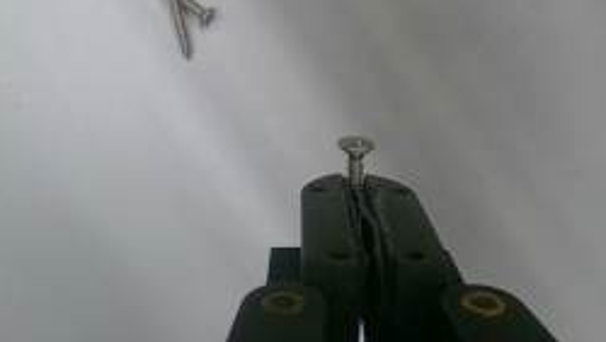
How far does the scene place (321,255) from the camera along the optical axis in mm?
80

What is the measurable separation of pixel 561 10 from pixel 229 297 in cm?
14.6

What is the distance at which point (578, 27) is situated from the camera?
176mm

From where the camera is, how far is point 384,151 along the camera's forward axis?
0.578 feet

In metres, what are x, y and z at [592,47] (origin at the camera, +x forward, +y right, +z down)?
(0.176, 0.096, -0.041)

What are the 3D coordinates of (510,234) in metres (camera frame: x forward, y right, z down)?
(0.178, 0.071, 0.022)

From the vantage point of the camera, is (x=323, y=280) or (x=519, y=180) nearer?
(x=323, y=280)

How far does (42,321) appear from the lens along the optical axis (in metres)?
0.176

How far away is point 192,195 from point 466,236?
0.094 metres

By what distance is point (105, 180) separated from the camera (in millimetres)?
175

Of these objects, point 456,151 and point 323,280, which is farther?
point 456,151

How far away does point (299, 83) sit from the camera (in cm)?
17.5

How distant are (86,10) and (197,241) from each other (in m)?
0.082

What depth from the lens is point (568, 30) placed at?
6.92 inches

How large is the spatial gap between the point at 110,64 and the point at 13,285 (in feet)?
0.265

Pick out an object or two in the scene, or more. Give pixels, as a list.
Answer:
- single screw [355, 156]

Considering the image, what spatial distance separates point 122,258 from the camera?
17.6 cm
